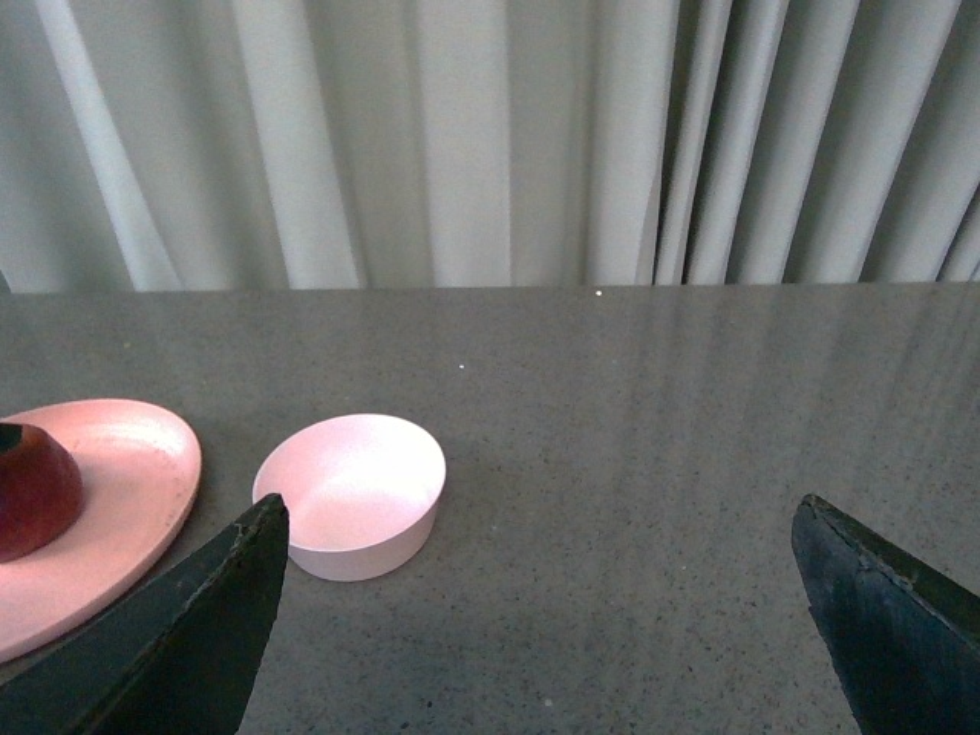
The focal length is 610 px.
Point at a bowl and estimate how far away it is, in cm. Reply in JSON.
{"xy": [359, 478], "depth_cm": 44.9}
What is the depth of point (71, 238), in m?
0.74
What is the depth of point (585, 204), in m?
0.68
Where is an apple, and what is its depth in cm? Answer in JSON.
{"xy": [39, 470], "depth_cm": 38.6}
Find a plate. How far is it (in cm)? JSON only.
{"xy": [133, 450], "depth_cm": 47.7}
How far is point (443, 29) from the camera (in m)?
0.58
